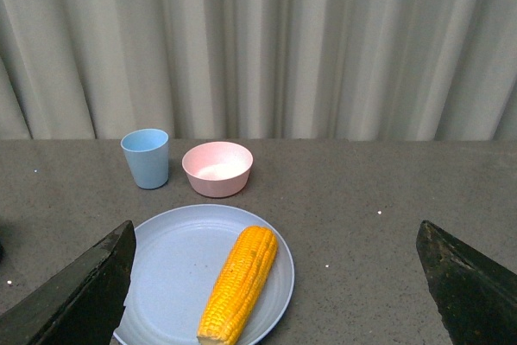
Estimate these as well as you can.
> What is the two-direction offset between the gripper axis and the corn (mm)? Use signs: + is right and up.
-4, -228
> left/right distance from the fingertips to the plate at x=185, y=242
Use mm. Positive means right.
-84
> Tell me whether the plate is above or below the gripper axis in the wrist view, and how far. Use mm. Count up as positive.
-271
